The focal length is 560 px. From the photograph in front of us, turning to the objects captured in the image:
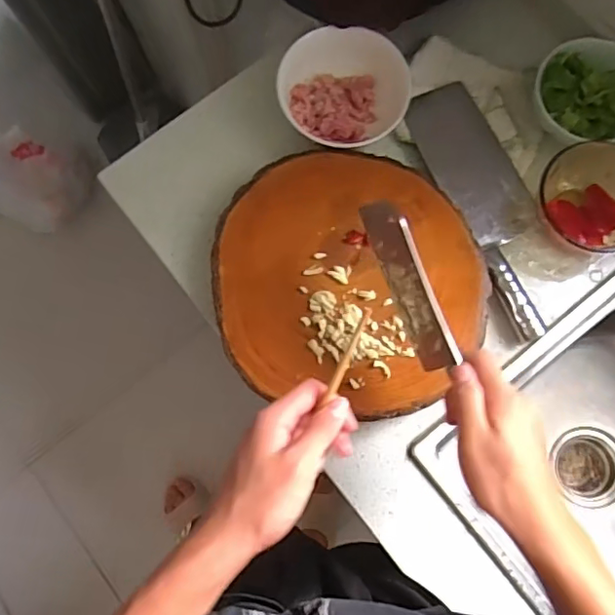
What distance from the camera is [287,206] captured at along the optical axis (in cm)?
61.7

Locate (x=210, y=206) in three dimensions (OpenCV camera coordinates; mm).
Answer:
(-118, -123, 679)

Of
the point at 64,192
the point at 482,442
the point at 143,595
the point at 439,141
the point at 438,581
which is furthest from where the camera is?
the point at 64,192

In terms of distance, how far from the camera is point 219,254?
605 millimetres

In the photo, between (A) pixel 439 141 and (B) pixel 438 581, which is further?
(A) pixel 439 141

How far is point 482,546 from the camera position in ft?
1.905

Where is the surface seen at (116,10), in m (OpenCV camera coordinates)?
(-0.365, -0.568, 1.068)

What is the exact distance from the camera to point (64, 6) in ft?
3.717

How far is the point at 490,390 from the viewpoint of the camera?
1.382ft

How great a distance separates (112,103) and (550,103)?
3.860 ft

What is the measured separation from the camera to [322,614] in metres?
0.389

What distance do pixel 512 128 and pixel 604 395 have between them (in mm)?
403

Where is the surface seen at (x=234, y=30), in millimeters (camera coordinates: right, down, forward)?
(-140, -530, 1069)

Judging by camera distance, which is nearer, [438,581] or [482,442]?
[482,442]

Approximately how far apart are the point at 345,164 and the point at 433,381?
25.3cm

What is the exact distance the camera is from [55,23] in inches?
47.22

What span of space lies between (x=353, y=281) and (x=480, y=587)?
0.344 meters

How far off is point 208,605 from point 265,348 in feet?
0.859

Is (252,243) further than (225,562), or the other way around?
(252,243)

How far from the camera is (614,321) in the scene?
2.549ft

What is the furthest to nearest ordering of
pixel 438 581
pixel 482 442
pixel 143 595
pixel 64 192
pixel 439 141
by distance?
1. pixel 64 192
2. pixel 439 141
3. pixel 438 581
4. pixel 482 442
5. pixel 143 595

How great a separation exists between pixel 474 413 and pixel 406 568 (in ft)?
0.878

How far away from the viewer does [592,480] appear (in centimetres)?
81.0
